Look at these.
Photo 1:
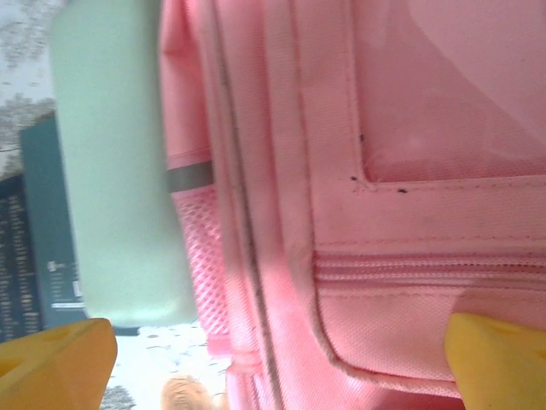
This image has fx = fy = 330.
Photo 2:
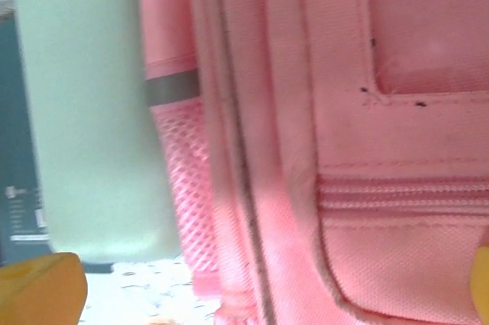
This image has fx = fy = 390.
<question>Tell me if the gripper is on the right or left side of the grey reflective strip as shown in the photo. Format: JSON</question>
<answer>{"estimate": "right"}</answer>
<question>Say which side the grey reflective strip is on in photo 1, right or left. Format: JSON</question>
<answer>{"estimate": "left"}</answer>
